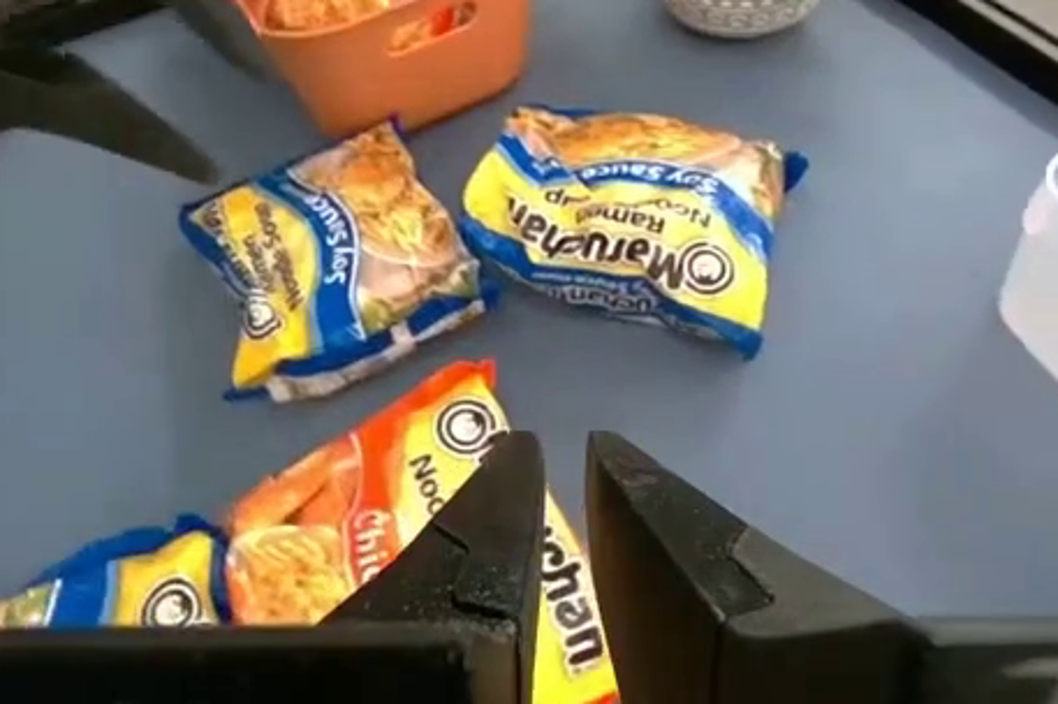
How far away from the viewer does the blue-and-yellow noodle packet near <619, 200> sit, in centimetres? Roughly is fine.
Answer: 29 centimetres, roughly.
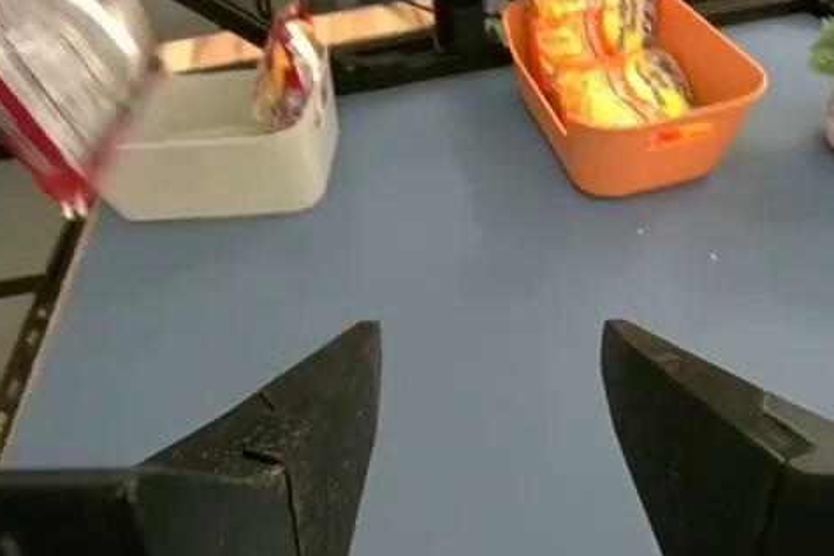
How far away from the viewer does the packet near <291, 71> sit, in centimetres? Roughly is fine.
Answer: 41 centimetres, roughly.
